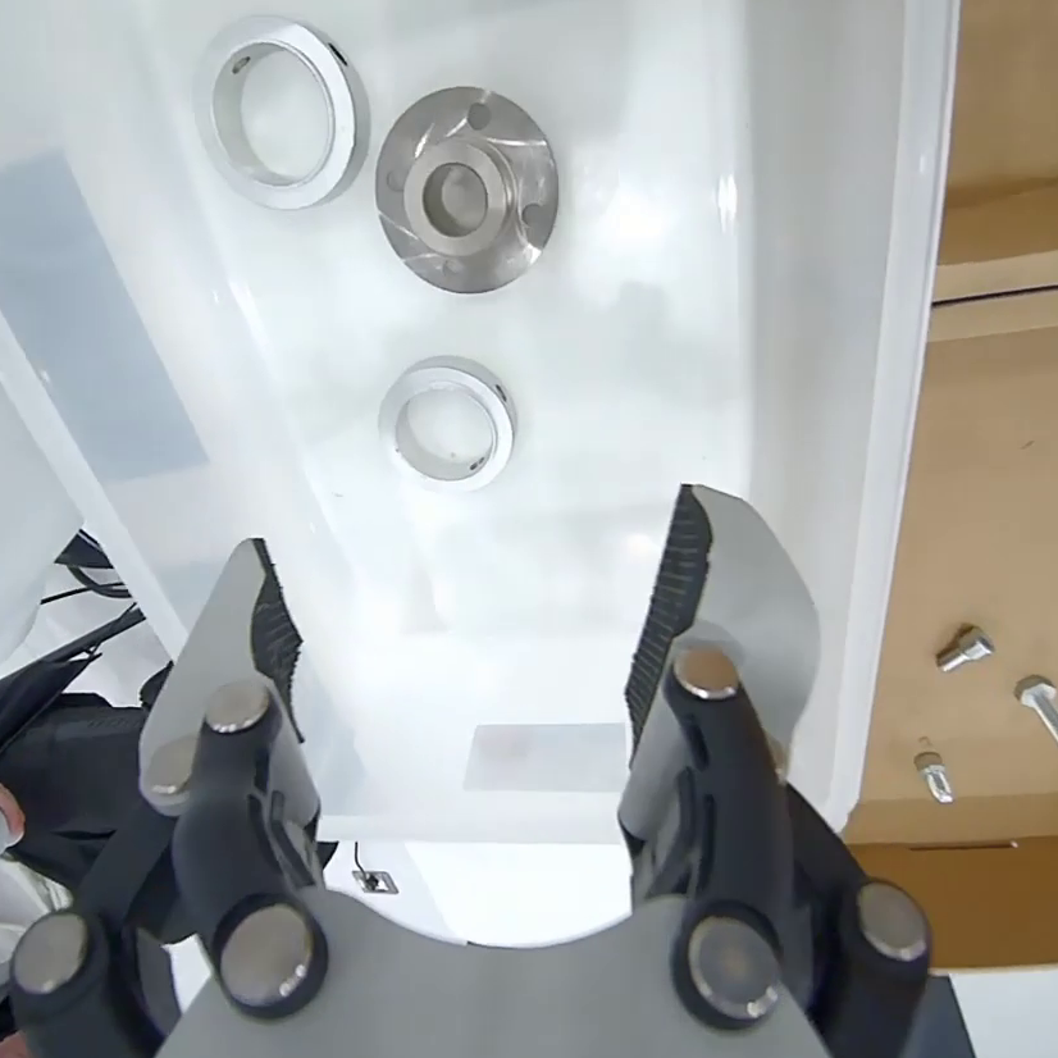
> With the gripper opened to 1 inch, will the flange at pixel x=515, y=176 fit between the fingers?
no
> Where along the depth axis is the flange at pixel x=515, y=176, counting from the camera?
approximately 174 millimeters
